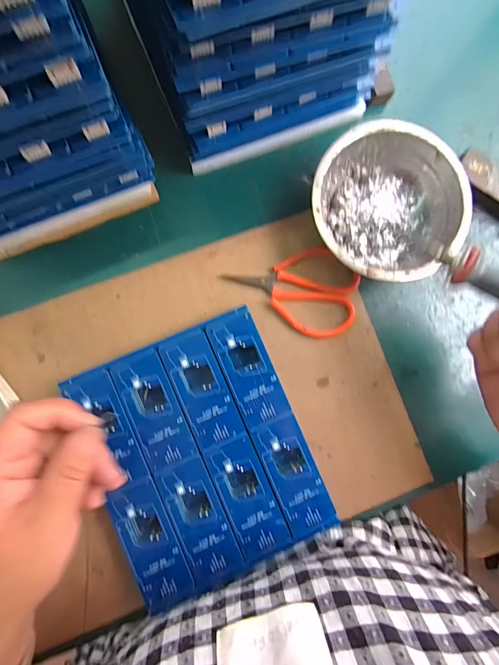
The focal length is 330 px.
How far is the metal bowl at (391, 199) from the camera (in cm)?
28.2
